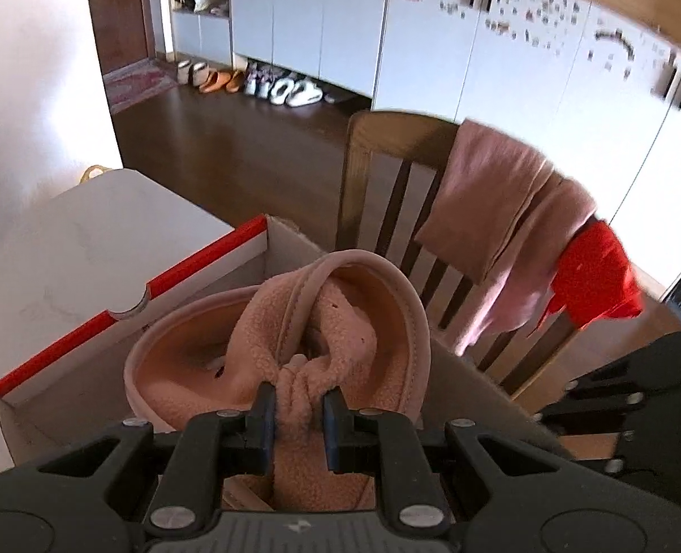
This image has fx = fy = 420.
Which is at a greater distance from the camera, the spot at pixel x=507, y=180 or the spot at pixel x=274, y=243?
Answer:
The spot at pixel x=507, y=180
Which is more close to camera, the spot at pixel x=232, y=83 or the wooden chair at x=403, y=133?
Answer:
The wooden chair at x=403, y=133
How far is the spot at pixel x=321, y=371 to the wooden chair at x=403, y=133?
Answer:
52.3 centimeters
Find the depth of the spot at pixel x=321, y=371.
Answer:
13.3 centimeters
